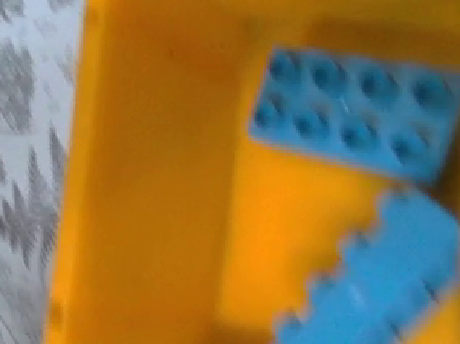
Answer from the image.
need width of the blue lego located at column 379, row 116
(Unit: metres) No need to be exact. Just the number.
0.03
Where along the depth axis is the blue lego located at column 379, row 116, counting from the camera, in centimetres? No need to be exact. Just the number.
17
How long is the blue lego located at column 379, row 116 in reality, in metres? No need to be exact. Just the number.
0.06
